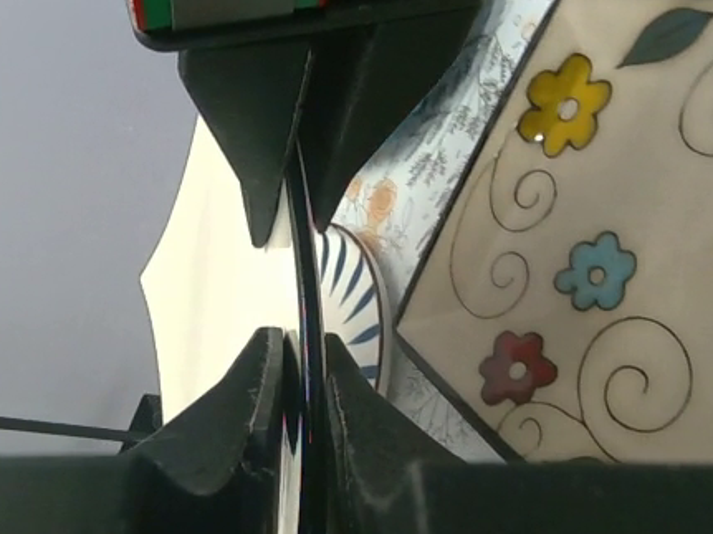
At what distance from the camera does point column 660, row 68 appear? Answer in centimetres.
28.6 centimetres
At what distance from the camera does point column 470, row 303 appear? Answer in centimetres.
34.4 centimetres
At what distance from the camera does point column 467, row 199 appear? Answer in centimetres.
35.2 centimetres
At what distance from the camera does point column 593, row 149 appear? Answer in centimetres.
30.6 centimetres
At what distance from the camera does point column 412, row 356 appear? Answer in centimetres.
35.6 centimetres
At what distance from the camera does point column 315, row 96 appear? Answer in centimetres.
13.2 centimetres
